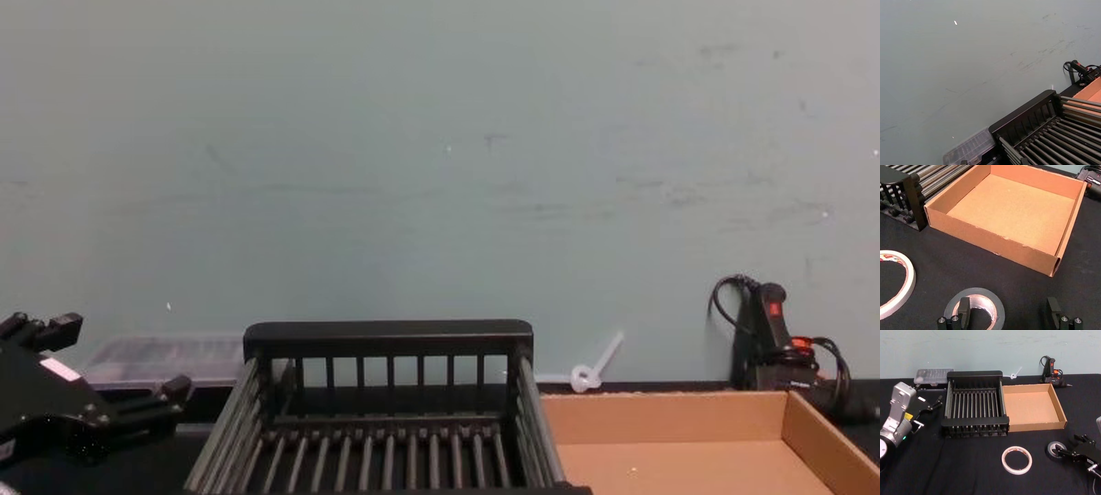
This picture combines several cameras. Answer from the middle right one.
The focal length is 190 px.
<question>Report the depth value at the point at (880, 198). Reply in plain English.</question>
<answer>The point at (880, 198) is at a depth of 30.6 cm.</answer>
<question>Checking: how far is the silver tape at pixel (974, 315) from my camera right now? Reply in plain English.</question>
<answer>The z-distance from the camera to the silver tape at pixel (974, 315) is 21.1 cm.</answer>
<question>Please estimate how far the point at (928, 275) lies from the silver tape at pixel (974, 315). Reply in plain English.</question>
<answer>The point at (928, 275) and the silver tape at pixel (974, 315) are 8.0 cm apart.</answer>
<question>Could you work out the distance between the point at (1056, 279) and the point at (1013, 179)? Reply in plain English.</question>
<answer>The vector from the point at (1056, 279) to the point at (1013, 179) has a length of 24.5 cm.</answer>
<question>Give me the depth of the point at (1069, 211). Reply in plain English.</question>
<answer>The depth of the point at (1069, 211) is 33.7 cm.</answer>
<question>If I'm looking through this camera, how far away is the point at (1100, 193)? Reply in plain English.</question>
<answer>The point at (1100, 193) sits 35.1 cm from the camera.</answer>
